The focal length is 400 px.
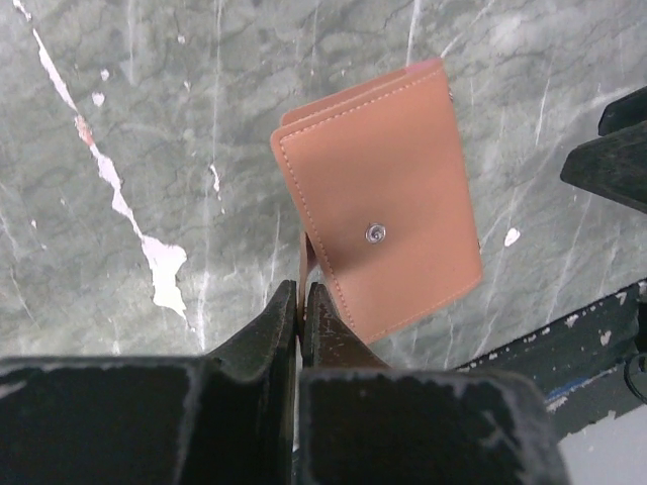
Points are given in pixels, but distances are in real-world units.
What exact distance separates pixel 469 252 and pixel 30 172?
7.10 inches

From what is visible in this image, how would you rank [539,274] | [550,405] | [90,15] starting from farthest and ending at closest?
[550,405], [539,274], [90,15]

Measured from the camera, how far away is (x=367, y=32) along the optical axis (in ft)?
0.509

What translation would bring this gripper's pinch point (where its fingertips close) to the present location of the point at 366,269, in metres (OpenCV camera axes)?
(0.018, -0.008, 0.020)

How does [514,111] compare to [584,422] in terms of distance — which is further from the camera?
[584,422]

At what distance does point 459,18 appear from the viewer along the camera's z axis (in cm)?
16.4

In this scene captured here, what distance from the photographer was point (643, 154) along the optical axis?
0.123 meters

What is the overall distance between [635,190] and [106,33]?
0.601 feet

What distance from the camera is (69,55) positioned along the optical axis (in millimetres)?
130

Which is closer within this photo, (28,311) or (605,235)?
(28,311)

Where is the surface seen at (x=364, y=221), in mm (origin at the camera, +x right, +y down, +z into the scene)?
(17, -9, 161)

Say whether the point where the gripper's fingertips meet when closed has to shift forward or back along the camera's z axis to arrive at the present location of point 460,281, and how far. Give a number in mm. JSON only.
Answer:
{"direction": "forward", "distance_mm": 38}

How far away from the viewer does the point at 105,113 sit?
139 millimetres

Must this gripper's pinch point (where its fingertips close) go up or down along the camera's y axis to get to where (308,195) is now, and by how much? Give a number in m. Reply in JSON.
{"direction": "up", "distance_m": 0.037}

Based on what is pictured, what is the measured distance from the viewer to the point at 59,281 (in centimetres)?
15.5

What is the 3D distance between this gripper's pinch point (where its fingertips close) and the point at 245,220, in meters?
0.049

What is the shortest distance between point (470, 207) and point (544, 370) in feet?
0.520

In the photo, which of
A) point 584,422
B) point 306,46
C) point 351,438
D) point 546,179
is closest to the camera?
point 351,438

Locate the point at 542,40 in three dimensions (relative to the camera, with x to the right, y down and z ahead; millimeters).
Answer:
(100, -93, 178)

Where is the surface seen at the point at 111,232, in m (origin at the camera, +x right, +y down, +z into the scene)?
(-0.083, -0.005, 0.154)

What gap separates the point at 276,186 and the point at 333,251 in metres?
0.036

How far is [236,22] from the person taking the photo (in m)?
0.141

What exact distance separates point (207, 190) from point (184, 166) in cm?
1.3

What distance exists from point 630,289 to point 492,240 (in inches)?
5.05

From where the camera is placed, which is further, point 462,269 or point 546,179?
point 546,179

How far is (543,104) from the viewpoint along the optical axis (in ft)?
0.625

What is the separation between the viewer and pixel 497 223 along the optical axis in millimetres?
209
